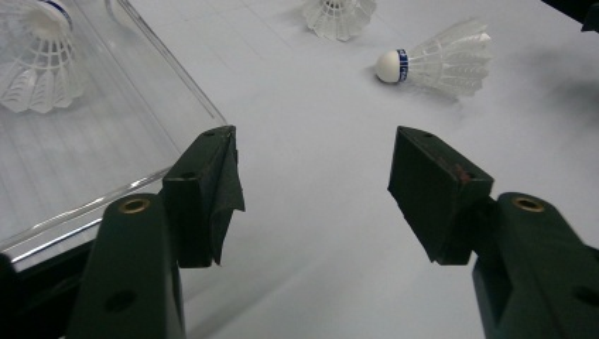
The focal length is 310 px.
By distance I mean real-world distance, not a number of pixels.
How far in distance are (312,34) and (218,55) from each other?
0.093m

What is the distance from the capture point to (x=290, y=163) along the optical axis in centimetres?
19.7

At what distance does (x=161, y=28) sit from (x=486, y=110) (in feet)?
0.931

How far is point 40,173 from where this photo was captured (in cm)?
16.1

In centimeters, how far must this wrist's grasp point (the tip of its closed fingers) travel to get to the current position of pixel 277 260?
7.7

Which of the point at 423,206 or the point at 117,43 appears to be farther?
the point at 117,43

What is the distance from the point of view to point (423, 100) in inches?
10.24

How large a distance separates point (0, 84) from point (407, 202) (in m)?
0.225

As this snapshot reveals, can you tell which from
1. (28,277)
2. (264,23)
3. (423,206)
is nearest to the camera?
(28,277)

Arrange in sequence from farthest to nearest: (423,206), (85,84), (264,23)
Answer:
(264,23), (85,84), (423,206)

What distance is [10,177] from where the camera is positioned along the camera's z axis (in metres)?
0.157

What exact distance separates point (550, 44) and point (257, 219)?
1.347 ft

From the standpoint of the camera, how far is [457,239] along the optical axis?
0.084 m

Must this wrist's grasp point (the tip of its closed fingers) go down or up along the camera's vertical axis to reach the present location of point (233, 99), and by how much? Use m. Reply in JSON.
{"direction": "up", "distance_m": 0.045}

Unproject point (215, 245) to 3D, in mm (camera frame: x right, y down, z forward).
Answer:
(-24, 21, 87)

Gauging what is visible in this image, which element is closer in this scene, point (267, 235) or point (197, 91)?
point (267, 235)

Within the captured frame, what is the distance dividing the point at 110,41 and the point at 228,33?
8.8 cm

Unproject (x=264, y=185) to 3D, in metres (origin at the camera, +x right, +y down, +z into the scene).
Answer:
(-0.021, 0.009, 0.184)

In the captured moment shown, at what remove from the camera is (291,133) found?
0.692 ft

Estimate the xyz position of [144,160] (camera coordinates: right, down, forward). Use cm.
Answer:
(-9.0, -0.6, 17.8)

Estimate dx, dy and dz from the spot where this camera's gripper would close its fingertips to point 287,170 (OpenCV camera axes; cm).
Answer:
(-1.3, 0.5, 8.6)

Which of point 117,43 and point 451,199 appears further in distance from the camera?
point 117,43

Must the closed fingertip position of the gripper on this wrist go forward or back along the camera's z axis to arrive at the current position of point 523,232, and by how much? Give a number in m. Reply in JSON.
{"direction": "back", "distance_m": 0.043}

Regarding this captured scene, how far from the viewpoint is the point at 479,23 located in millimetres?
232

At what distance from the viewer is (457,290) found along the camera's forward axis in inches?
6.80

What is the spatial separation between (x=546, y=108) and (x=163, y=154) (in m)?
0.338

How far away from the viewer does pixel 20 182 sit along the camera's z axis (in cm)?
15.6
